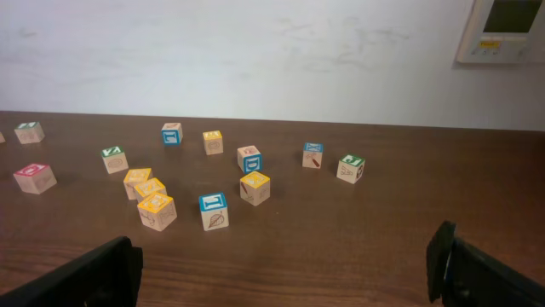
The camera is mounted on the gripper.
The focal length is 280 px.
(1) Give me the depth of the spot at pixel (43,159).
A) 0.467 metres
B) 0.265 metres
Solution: A
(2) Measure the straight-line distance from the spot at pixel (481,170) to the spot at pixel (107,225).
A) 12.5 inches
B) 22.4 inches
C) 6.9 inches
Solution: B
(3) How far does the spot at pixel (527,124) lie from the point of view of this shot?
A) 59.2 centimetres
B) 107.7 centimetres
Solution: A
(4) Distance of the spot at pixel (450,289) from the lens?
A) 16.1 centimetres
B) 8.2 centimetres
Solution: B
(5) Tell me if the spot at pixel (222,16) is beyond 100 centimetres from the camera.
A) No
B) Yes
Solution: A
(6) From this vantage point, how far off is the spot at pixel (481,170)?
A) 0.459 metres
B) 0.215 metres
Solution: A
